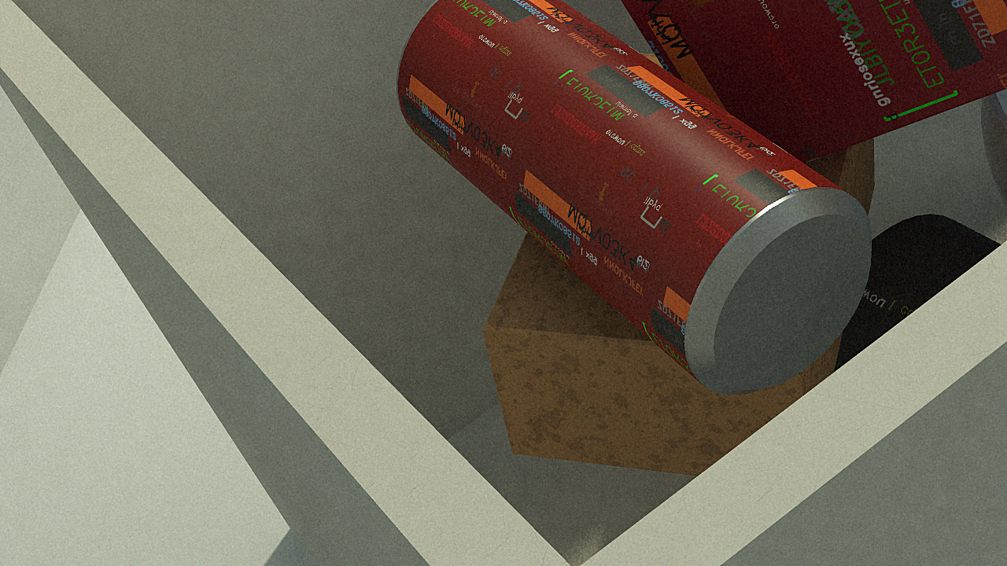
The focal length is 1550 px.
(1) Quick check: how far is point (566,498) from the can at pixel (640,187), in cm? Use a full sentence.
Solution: The direct distance between point (566,498) and the can at pixel (640,187) works out to 19.0 centimeters.
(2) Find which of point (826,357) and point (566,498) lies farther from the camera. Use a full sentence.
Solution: Of point (826,357) and point (566,498), the more remote from the camera is point (566,498).
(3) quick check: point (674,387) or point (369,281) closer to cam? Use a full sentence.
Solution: Between point (369,281) and point (674,387), the nearer to the camera turns out to be point (674,387).
